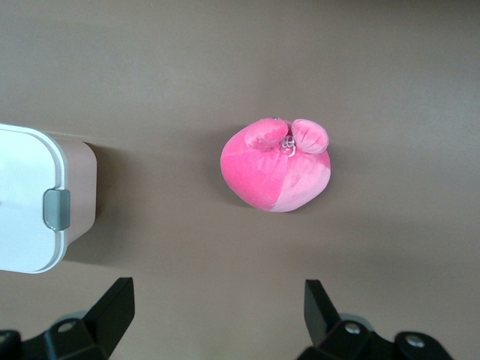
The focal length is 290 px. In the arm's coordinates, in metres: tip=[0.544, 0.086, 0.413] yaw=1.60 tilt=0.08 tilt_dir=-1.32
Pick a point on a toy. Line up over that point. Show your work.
Toy: at (273, 169)
Spot straight below the gripper: (248, 193)
Error right in the picture ≈ 0.037 m
Error up in the picture ≈ 0.040 m
Picture right, in the arm's axes = (cos(yaw), sin(yaw)) = (cos(1.60), sin(1.60)) = (-0.029, 1.000)
Picture up, in the arm's axes = (-sin(yaw), cos(yaw)) = (-1.000, -0.029)
Move = error right × picture right + error up × picture up = 0.037 × (-0.029, 1.000) + 0.040 × (-1.000, -0.029) = (-0.041, 0.036) m
Target = tip + move = (0.544, 0.086) + (-0.041, 0.036) = (0.503, 0.122) m
Distance to move = √((-0.041)² + 0.036²) = 0.055 m
Already lined up (within 0.02 m)? 0.055 ≥ 0.02, so no
